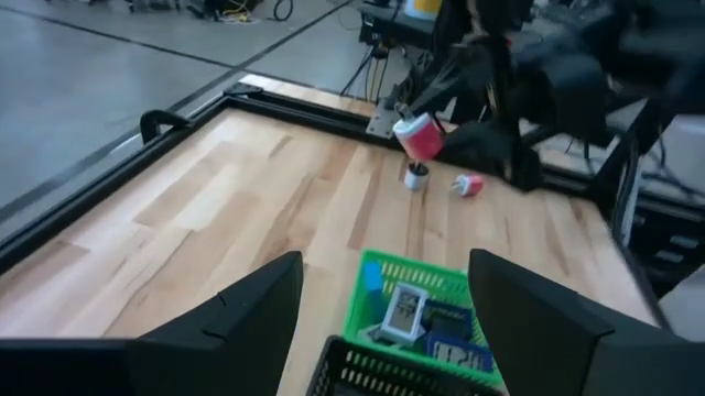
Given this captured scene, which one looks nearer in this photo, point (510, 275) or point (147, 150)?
point (510, 275)

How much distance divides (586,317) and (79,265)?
46.2 centimetres

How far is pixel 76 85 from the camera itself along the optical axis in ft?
7.855

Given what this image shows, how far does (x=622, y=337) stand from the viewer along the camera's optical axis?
5.7cm

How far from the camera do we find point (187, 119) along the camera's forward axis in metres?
0.594

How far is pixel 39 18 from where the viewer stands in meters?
3.207

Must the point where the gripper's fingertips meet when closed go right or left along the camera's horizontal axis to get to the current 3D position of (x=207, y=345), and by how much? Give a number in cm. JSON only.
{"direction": "left", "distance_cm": 3.3}

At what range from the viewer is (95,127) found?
2.063m

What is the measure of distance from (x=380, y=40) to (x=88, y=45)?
3.088 metres

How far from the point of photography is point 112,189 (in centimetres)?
46.8

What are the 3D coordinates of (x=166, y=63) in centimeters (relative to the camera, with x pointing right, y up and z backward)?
(-155.8, 114.2, -291.7)

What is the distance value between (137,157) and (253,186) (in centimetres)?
16.9

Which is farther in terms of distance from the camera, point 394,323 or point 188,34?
point 188,34

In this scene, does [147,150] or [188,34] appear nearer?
[147,150]

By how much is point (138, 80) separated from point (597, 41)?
9.916 ft

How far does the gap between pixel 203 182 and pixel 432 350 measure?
38.4 centimetres

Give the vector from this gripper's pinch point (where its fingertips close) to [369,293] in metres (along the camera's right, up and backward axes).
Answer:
(0.003, -0.069, -0.233)

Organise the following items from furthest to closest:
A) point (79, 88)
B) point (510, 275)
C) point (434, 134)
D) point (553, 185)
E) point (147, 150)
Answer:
point (79, 88)
point (553, 185)
point (147, 150)
point (434, 134)
point (510, 275)

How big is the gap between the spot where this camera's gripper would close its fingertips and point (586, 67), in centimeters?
23.5

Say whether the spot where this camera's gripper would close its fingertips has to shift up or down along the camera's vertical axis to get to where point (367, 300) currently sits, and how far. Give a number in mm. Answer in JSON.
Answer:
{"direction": "down", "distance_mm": 81}

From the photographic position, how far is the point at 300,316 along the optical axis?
37.4 cm

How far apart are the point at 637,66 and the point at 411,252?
0.994 ft

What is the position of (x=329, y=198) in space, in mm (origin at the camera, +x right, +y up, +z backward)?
(-38, 4, -534)

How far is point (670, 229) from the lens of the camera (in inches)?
24.99

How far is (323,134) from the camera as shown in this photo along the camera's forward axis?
0.679 m

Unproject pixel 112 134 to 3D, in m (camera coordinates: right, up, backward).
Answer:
(-1.398, 0.385, -2.034)

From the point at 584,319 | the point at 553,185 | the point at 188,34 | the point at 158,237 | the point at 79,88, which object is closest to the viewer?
the point at 584,319
